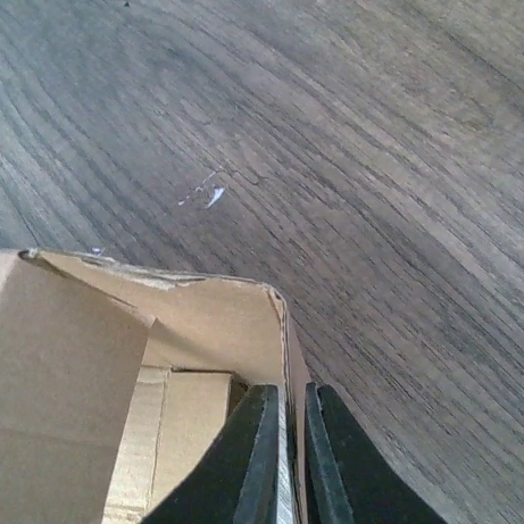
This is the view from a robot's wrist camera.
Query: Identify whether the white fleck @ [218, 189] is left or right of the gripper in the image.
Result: From what I can see, left.
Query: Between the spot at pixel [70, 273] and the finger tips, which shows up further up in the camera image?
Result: The spot at pixel [70, 273] is further up in the camera image.
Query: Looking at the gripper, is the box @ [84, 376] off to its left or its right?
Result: I'm going with left.
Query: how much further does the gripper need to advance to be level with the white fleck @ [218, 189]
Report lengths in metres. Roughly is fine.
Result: 0.14 meters or so.
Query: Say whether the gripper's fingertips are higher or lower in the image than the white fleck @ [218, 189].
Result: The gripper's fingertips are lower in the image.
